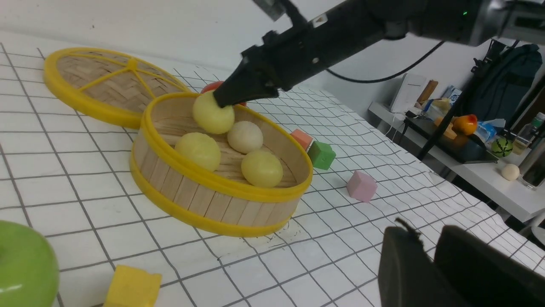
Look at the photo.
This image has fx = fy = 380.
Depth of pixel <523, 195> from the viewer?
121.3 centimetres
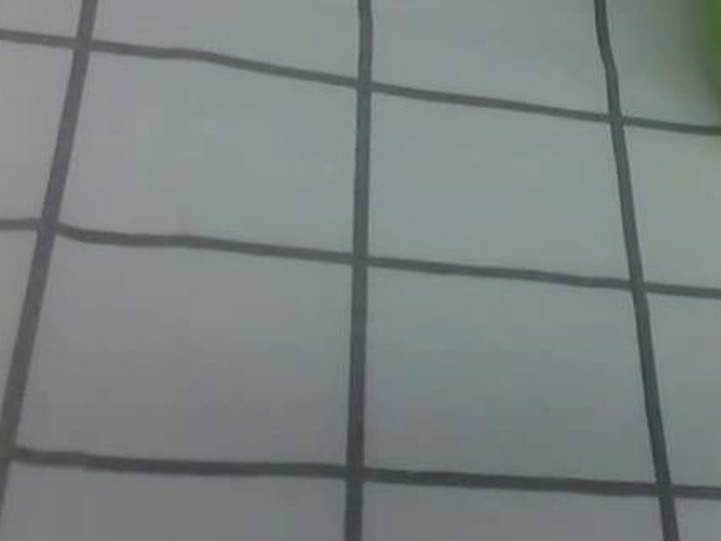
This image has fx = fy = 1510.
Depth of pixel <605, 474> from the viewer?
22.9 centimetres
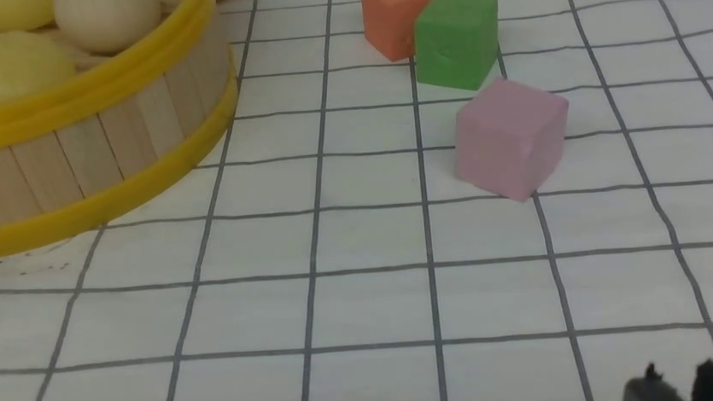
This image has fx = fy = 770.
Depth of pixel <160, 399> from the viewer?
26.7 centimetres
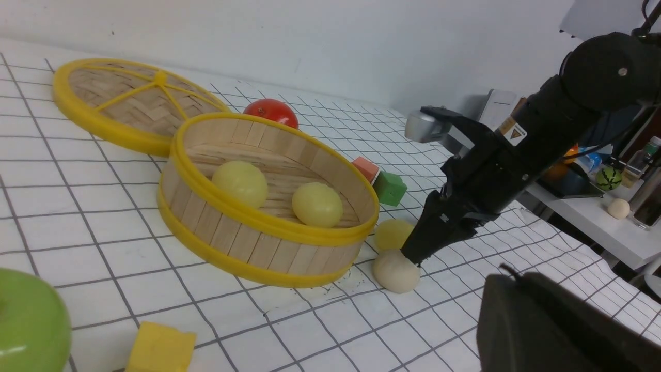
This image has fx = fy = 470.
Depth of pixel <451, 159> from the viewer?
44.7 centimetres
